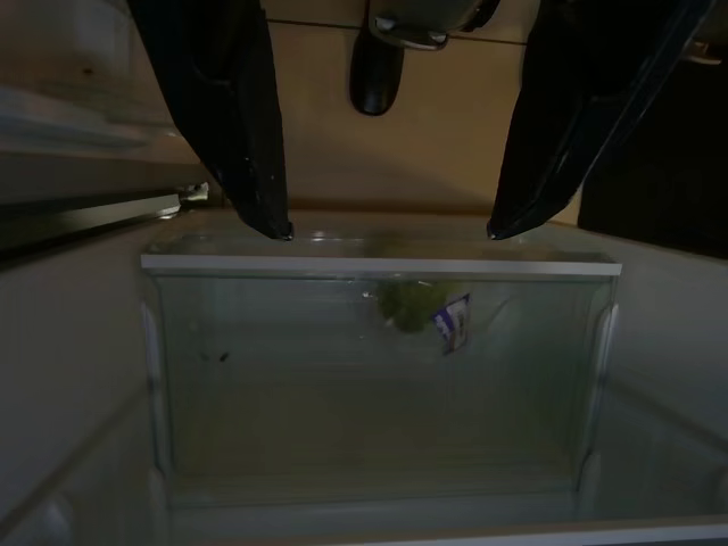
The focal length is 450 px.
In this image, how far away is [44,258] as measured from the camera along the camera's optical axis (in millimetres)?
249

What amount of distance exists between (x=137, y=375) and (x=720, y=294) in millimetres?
472

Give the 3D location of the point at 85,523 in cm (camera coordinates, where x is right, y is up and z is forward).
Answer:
(-18.0, -15.7, 28.7)

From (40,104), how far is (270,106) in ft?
0.464

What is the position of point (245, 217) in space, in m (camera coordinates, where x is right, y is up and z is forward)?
(-0.024, 0.013, 0.092)

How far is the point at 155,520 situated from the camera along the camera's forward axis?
413mm

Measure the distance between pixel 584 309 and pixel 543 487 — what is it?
0.665 feet

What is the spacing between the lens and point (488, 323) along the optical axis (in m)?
0.554

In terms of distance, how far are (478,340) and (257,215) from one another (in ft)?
1.686

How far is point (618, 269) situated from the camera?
436 millimetres

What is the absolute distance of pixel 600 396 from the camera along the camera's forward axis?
461mm

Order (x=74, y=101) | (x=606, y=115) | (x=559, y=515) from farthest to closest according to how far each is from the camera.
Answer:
1. (x=559, y=515)
2. (x=74, y=101)
3. (x=606, y=115)

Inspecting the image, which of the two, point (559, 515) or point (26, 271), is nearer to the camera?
point (26, 271)

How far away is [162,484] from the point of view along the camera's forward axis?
1.399 ft

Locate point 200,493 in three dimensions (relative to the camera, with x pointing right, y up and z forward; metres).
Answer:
(-0.169, -0.220, 0.463)

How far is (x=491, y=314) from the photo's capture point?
1.801 feet

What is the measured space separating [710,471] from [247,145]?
0.425 metres

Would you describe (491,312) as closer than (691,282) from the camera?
No

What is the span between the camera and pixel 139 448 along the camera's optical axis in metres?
0.381

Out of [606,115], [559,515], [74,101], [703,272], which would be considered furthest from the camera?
[559,515]

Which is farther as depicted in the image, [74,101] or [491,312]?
[491,312]

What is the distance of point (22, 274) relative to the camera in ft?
0.751

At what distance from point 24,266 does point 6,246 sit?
0.015 meters
